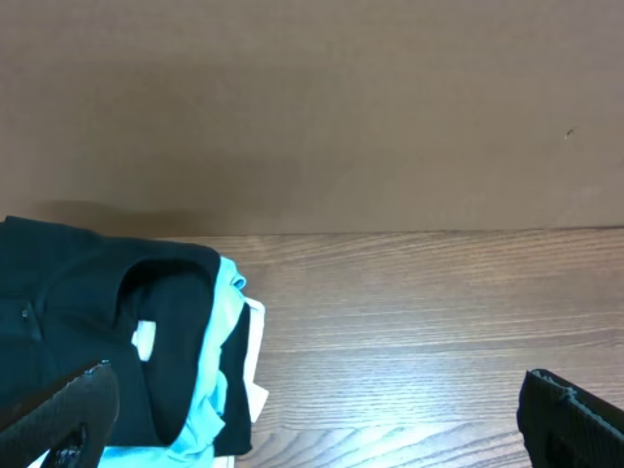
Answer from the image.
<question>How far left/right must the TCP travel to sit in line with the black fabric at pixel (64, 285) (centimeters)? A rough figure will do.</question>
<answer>Roughly 20 cm left.</answer>
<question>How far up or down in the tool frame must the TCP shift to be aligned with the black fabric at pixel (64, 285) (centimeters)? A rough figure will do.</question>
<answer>Shift 11 cm down.</answer>
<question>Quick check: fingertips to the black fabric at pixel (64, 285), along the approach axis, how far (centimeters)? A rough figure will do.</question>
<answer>Roughly 21 cm.</answer>
